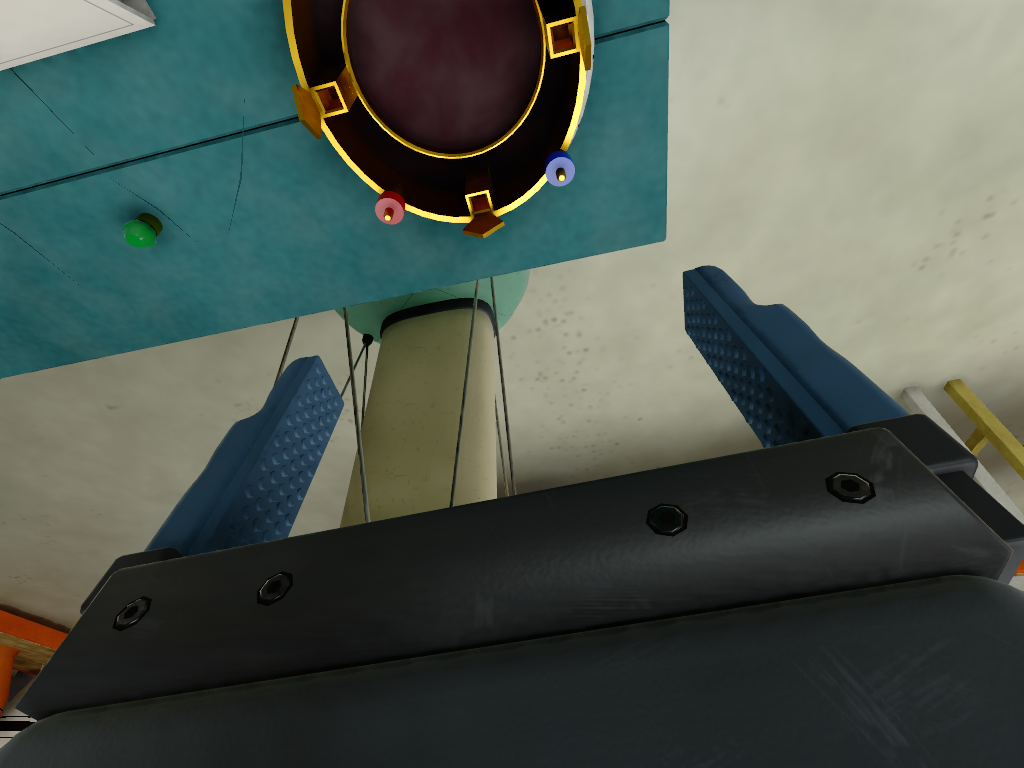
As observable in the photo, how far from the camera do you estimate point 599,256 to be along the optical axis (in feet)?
4.53

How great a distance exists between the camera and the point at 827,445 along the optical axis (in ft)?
0.20

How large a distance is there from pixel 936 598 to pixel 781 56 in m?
1.34

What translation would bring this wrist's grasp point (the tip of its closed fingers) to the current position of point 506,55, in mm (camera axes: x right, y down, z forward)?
(0, -201, 169)

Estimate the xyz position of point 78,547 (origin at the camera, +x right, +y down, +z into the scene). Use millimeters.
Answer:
(-2189, 826, 2487)

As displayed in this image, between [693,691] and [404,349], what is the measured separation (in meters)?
1.11

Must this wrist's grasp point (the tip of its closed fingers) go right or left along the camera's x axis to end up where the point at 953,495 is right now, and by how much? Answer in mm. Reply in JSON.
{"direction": "right", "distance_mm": 51}

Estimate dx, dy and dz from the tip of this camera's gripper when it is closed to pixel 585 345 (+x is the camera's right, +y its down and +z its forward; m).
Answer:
(0.246, -0.114, 1.471)

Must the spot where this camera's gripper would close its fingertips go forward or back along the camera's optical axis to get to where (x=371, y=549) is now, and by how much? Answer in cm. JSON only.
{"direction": "back", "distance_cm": 8.7}

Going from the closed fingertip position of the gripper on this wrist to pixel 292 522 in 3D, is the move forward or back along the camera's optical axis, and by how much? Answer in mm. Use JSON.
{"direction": "back", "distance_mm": 32}

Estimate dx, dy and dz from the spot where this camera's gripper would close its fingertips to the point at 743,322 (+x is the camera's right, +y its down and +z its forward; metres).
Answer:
(0.056, -0.001, -0.040)

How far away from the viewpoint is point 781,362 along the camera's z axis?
0.10 metres

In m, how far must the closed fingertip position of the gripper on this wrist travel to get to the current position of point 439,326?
1.01

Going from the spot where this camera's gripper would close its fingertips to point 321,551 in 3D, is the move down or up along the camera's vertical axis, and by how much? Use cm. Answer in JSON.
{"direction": "down", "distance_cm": 3.6}

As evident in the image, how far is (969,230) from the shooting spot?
1367 mm

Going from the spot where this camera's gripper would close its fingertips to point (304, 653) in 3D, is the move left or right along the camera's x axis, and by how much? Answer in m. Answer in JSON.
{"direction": "left", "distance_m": 0.020}

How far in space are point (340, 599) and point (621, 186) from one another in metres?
0.40

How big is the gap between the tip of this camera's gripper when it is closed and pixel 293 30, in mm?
250

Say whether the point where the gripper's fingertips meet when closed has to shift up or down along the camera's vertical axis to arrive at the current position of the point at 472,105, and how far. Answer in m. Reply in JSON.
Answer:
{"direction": "up", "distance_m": 0.180}

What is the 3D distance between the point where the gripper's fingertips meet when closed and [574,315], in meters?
1.41
